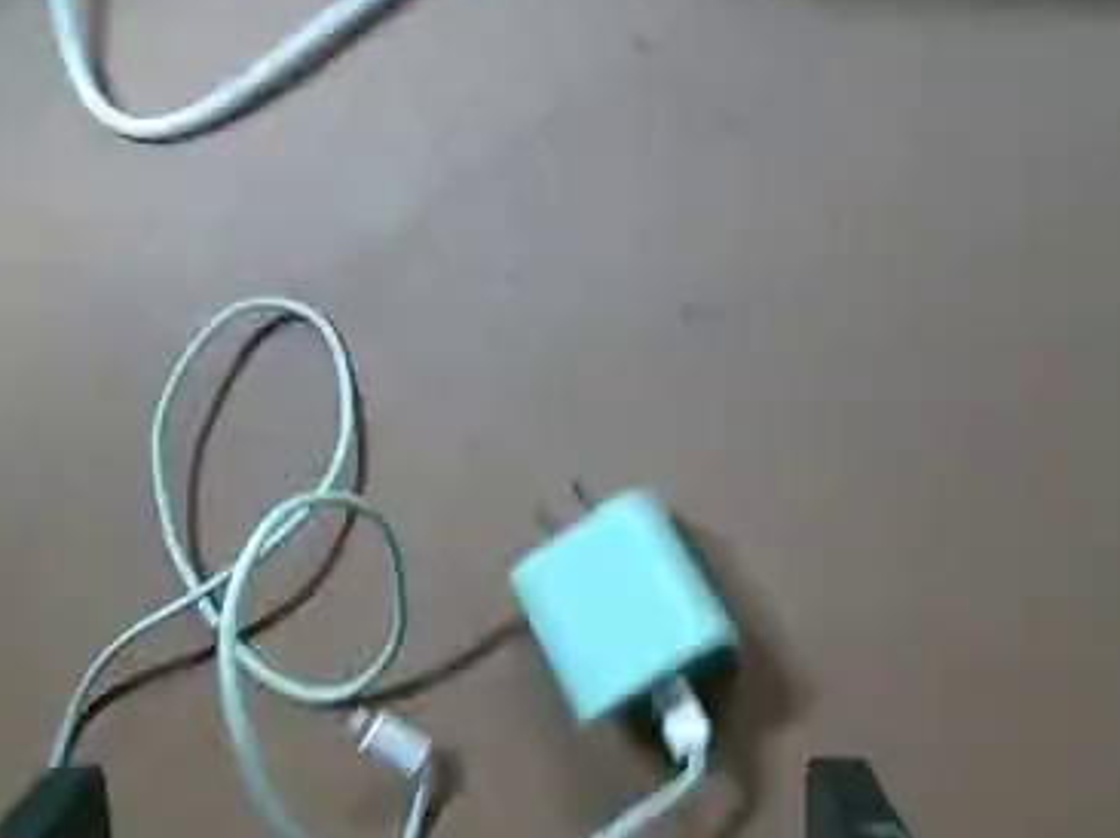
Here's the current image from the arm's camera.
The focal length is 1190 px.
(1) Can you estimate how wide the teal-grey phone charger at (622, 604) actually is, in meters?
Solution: 0.04 meters
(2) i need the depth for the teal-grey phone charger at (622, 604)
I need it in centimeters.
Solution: 28 centimeters
